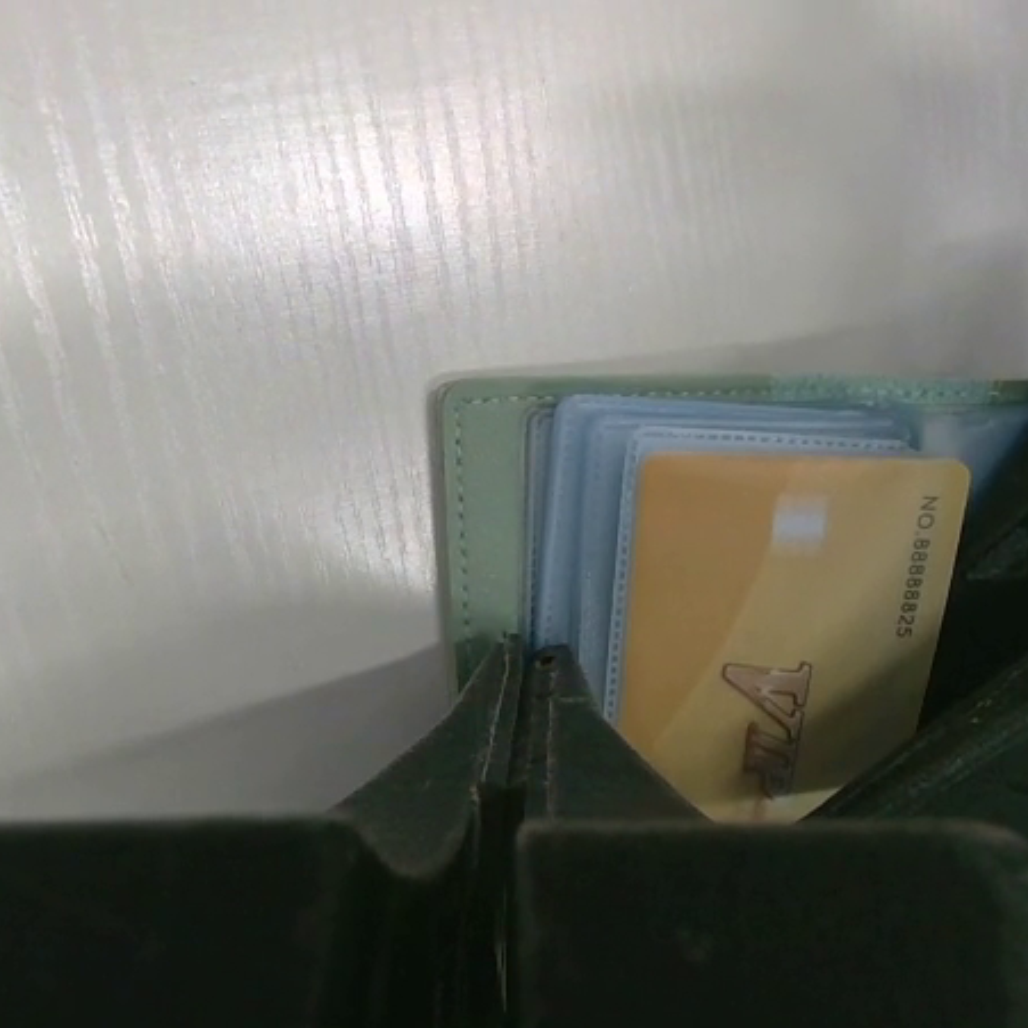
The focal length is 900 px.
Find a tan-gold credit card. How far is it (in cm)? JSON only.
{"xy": [787, 575], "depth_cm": 14.7}
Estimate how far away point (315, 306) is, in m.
0.127
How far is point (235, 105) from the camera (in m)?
0.117
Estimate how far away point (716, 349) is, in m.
0.165
